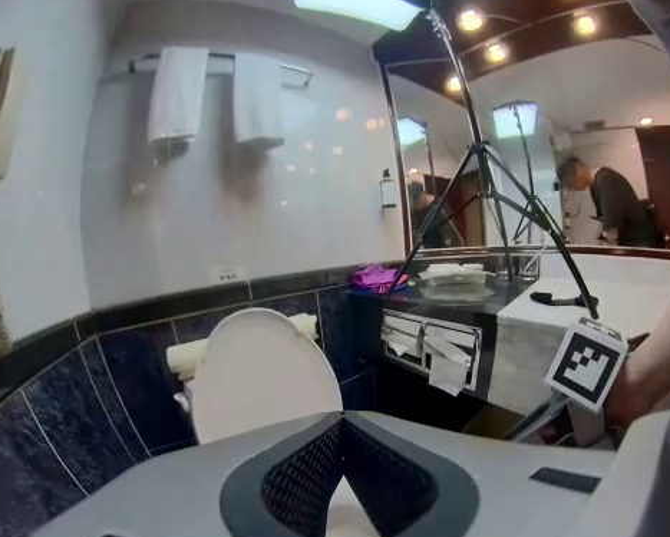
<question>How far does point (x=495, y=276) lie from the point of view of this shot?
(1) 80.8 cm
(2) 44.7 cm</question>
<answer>1</answer>
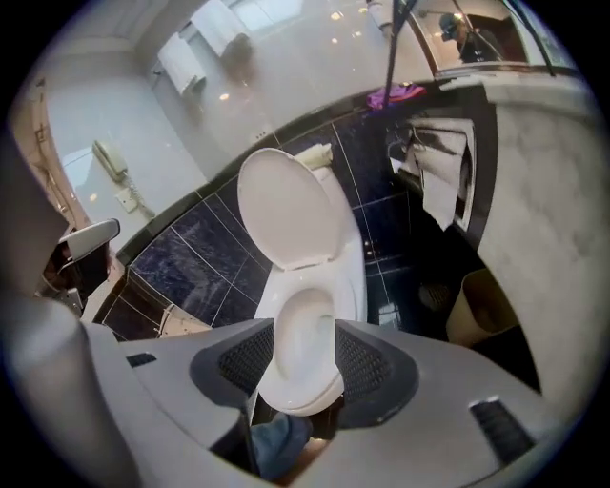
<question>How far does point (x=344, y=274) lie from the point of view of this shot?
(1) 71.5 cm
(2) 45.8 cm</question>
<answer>2</answer>
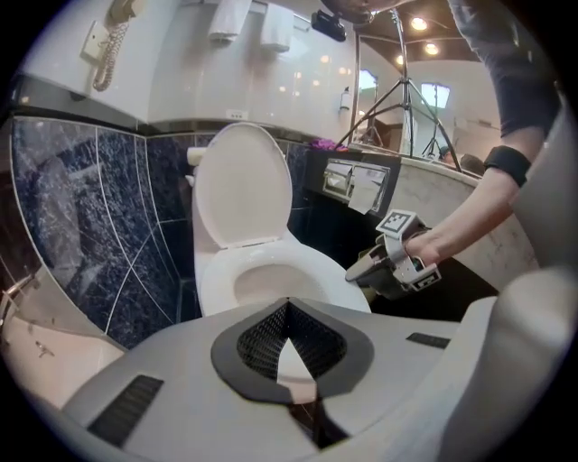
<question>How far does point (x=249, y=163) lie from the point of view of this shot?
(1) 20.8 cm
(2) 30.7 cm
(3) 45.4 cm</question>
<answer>3</answer>
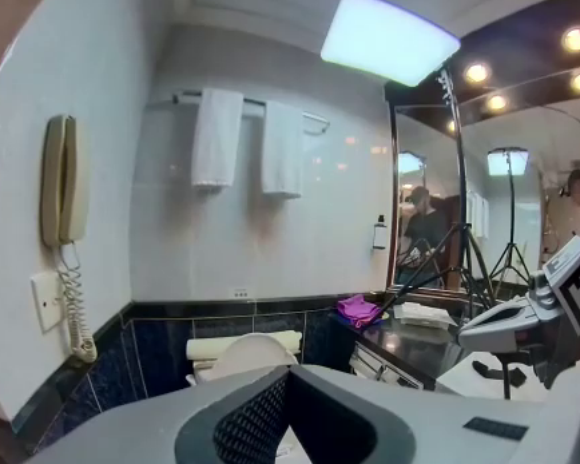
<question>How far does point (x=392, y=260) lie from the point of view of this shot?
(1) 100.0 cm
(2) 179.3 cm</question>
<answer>1</answer>
